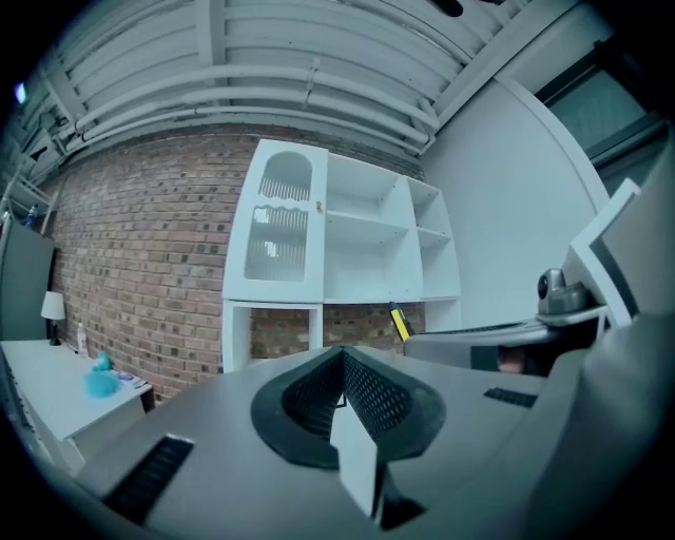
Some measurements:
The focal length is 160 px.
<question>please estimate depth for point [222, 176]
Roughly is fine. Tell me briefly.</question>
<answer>It's 75 centimetres away.</answer>
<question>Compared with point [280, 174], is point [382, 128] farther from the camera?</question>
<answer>Yep.</answer>
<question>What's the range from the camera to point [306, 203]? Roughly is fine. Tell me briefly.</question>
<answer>It's 53 centimetres away.</answer>
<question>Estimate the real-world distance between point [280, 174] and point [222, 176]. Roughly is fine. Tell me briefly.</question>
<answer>Straight line: 56 centimetres.</answer>
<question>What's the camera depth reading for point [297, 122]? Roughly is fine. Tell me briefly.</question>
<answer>Maybe 97 centimetres.</answer>
